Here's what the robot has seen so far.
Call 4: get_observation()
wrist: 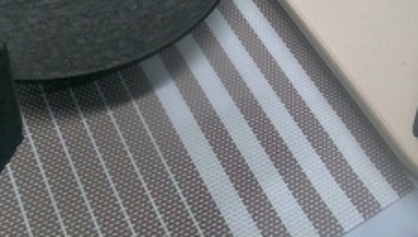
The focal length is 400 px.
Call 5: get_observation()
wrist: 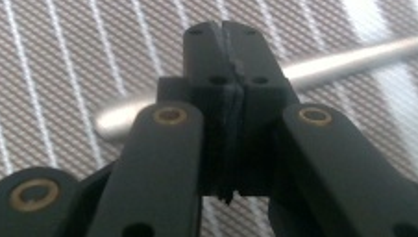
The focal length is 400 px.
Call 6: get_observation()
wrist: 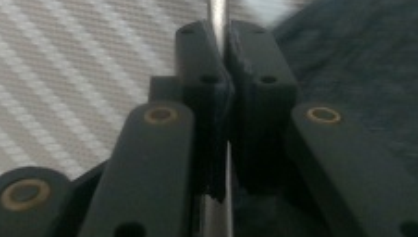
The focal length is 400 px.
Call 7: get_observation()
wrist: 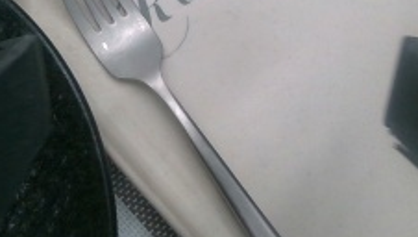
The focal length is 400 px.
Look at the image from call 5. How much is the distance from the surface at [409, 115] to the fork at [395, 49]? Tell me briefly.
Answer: Looks like 2.2cm.
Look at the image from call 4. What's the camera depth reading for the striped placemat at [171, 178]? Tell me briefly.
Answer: Depth: 18.4cm.
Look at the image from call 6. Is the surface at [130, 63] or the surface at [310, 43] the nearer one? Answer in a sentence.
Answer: That's the surface at [310, 43].
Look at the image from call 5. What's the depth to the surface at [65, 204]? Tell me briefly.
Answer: Depth: 6.2cm.
